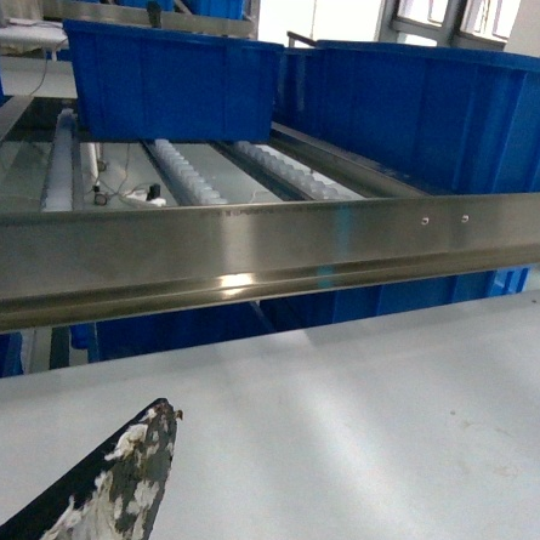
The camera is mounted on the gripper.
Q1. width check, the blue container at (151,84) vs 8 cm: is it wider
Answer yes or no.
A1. Yes.

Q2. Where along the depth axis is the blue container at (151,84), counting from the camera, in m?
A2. 0.798 m.

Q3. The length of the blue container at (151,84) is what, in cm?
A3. 31.7 cm.

